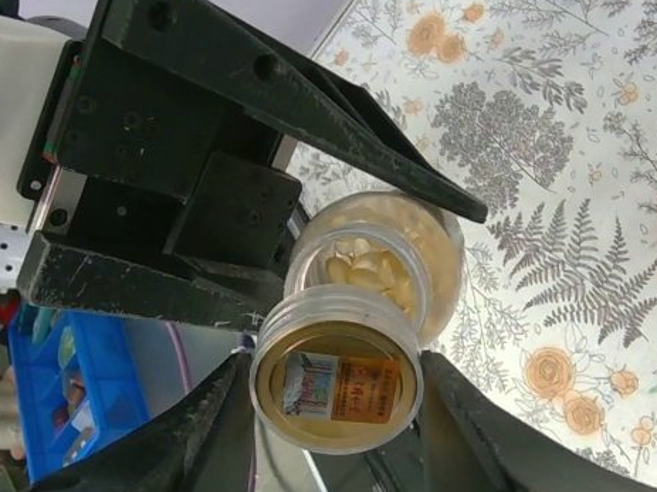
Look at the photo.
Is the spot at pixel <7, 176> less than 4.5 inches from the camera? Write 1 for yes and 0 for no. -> 0
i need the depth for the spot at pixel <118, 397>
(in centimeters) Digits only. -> 83.1
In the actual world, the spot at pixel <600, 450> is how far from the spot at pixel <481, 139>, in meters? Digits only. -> 0.285
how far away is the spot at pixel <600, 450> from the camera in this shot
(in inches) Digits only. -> 17.1
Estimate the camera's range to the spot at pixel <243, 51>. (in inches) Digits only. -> 7.1
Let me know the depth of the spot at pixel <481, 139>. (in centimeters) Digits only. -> 56.5
